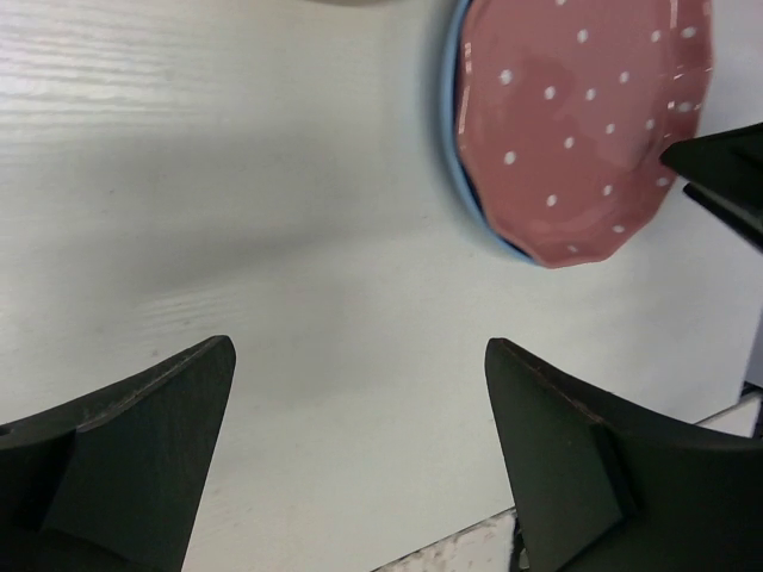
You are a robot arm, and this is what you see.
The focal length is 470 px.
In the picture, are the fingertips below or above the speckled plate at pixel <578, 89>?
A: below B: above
A
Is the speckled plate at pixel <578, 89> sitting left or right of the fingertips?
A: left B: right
B
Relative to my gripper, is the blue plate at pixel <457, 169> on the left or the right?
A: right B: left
A
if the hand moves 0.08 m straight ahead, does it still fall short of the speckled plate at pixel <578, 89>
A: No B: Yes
B
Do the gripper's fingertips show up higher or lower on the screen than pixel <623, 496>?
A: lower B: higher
B
